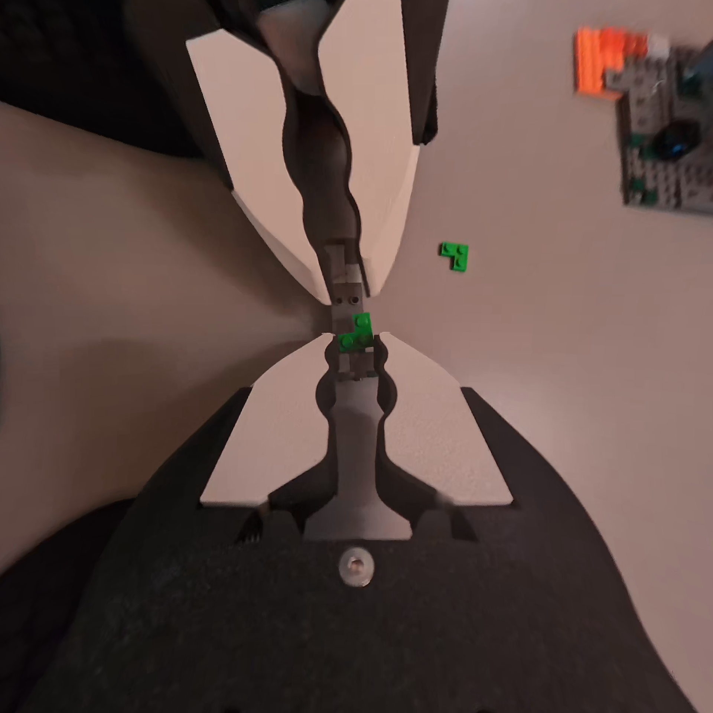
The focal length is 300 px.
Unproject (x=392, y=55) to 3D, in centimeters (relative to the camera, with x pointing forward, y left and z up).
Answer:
(9.1, -1.1, 9.2)

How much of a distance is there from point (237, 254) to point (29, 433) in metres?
0.138

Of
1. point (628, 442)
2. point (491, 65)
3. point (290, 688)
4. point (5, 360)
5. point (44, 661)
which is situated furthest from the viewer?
point (491, 65)

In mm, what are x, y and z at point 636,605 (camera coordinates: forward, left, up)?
(163, -152, -135)

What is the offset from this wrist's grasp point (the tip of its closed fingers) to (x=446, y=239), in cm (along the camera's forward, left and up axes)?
(3.9, -5.5, 6.3)

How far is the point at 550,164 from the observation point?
0.197 m

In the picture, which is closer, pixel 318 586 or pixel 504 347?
pixel 318 586

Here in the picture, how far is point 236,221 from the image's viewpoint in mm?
173

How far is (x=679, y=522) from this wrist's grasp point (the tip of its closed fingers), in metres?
0.213

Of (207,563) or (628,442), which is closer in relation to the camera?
(207,563)

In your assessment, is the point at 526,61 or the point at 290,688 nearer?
the point at 290,688

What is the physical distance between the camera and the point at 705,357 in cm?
18.7

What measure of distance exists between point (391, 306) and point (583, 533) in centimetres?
13.5

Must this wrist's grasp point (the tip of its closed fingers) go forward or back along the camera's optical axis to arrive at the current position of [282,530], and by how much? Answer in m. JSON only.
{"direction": "back", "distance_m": 0.087}

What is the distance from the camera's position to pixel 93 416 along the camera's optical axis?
0.502 feet

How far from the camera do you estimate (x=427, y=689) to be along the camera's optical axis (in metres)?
0.038

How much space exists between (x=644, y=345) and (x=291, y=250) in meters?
0.217

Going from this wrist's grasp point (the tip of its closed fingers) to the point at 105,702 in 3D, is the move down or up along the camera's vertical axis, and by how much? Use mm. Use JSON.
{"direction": "down", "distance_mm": 51}

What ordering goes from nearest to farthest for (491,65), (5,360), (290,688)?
1. (290,688)
2. (5,360)
3. (491,65)

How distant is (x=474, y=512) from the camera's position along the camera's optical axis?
0.062 m

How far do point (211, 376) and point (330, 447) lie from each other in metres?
0.112

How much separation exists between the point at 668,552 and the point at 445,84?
1.030 feet

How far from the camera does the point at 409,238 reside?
181 mm

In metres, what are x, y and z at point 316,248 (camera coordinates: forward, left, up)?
(0.118, 0.016, 0.043)

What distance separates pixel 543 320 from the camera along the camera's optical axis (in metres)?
0.181

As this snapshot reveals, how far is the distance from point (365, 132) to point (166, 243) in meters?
0.130

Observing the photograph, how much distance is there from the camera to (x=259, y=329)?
16.6 centimetres
